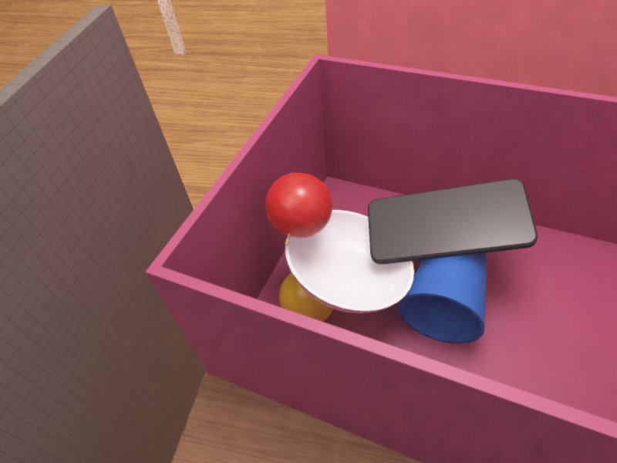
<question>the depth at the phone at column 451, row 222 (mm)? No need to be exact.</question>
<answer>425mm</answer>
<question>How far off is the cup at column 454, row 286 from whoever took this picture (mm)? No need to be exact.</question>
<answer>390mm</answer>
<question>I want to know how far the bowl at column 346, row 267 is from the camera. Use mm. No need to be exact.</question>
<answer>445mm</answer>
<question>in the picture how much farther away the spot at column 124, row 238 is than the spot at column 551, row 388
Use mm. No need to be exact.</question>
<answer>227mm</answer>
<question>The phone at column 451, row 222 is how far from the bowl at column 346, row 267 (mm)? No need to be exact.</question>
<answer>108mm</answer>
